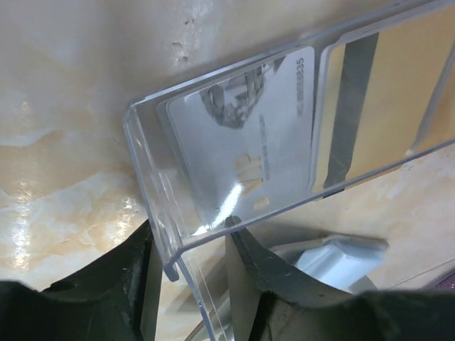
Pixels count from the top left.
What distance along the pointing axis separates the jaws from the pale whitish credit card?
Something like 2.4 centimeters.

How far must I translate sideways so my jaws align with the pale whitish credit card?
Best guess: 2.0 centimeters right.

